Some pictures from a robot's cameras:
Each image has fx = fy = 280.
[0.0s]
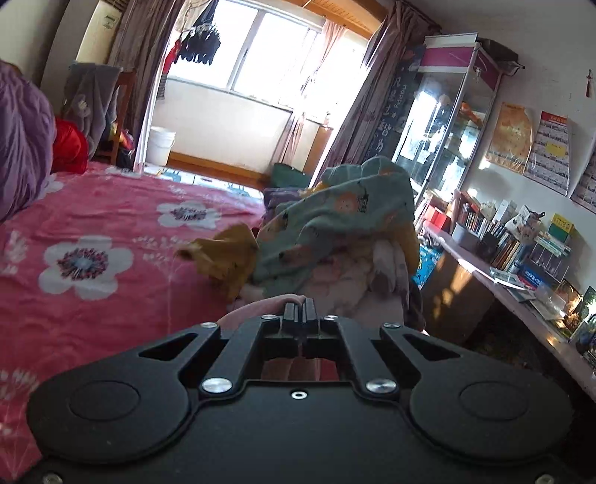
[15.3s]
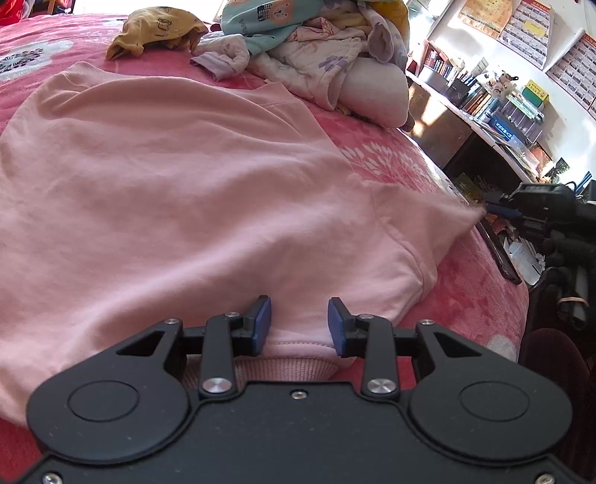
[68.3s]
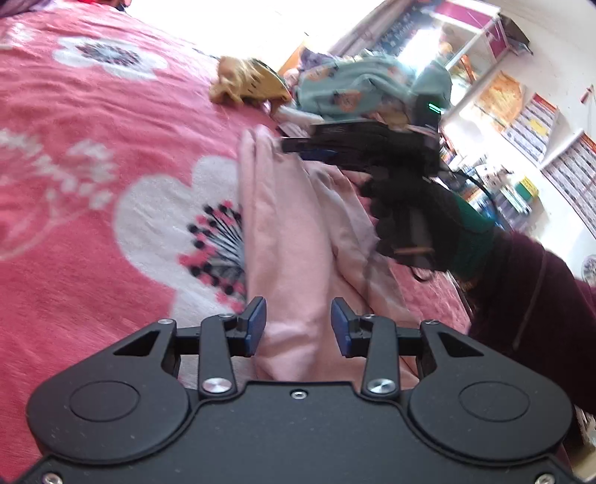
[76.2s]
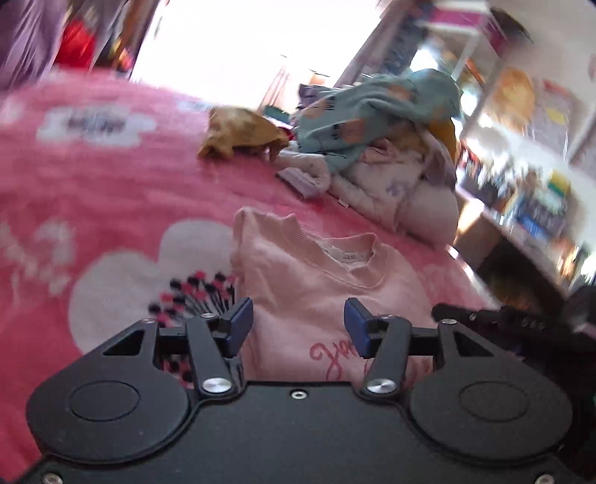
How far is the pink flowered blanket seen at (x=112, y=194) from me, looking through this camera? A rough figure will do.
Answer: 0.2 m
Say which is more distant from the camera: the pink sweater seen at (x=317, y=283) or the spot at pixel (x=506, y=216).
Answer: the spot at pixel (x=506, y=216)
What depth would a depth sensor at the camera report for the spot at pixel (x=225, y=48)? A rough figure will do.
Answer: 2.6 m
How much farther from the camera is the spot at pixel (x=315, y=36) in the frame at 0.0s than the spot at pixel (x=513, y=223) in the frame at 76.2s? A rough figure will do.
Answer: 1.8 m
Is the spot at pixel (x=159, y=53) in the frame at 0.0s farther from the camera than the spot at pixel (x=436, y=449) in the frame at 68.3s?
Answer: yes
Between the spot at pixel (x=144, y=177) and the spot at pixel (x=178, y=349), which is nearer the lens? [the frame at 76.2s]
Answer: the spot at pixel (x=178, y=349)
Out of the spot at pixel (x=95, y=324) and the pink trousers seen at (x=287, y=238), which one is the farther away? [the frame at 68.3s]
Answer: the pink trousers seen at (x=287, y=238)
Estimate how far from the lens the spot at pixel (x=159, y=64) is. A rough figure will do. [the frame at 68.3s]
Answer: 0.4 m
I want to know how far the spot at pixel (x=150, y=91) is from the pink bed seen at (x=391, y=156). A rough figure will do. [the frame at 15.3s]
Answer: 0.3 m
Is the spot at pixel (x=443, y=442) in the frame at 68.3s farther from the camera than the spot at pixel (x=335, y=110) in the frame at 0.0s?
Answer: no
